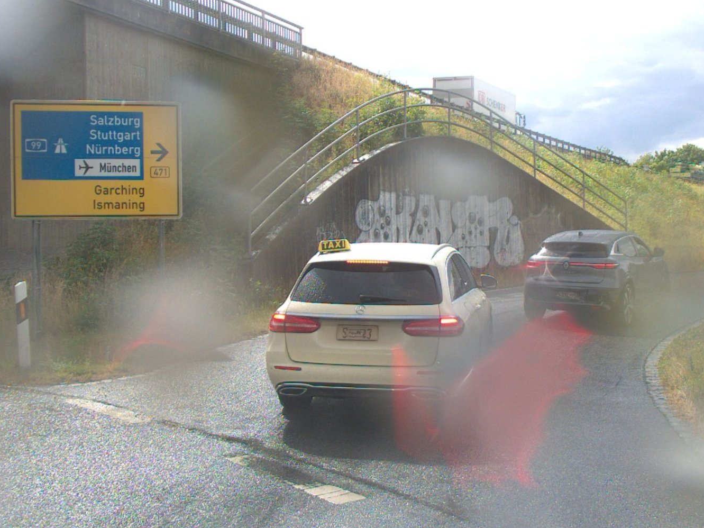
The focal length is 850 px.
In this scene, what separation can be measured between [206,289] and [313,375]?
33.8ft

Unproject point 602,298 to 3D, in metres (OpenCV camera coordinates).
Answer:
(4.02, 0.53, 13.48)

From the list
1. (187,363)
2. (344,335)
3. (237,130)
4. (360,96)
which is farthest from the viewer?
(360,96)

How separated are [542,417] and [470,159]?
16.4 meters

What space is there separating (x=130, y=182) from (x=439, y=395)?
28.4 ft

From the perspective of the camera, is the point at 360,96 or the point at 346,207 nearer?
the point at 346,207

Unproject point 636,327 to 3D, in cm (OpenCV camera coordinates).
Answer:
(466, 99, 1375)

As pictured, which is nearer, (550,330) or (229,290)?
(550,330)

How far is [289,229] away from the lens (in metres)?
18.0

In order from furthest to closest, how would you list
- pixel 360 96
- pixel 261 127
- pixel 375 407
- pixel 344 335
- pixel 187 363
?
pixel 360 96 → pixel 261 127 → pixel 187 363 → pixel 375 407 → pixel 344 335

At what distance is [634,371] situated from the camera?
992cm

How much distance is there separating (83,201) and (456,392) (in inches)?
350

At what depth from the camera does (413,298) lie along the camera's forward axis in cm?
687

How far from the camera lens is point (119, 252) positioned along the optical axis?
57.9 feet

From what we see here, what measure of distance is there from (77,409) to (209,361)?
269cm

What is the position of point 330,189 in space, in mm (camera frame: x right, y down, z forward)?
(-477, -1589, 19207)

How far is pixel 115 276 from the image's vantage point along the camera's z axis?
1652 cm

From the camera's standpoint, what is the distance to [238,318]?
14.7 meters

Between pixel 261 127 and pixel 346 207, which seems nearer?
pixel 346 207

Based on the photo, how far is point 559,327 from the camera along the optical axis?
13.8m

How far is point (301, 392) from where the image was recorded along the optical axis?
687cm

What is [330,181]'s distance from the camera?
19.5 m

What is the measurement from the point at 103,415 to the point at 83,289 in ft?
28.3
